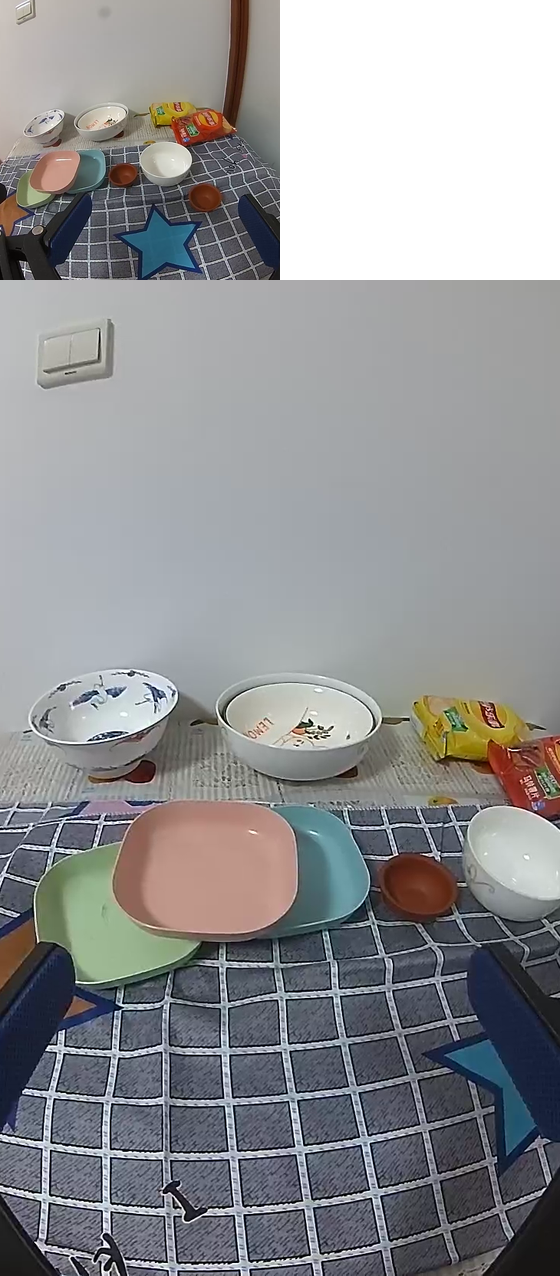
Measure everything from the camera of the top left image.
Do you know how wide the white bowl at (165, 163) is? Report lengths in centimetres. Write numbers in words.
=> Twelve centimetres
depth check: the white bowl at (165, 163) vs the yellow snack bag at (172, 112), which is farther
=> The yellow snack bag
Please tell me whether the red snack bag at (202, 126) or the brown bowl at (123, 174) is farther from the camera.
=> The red snack bag
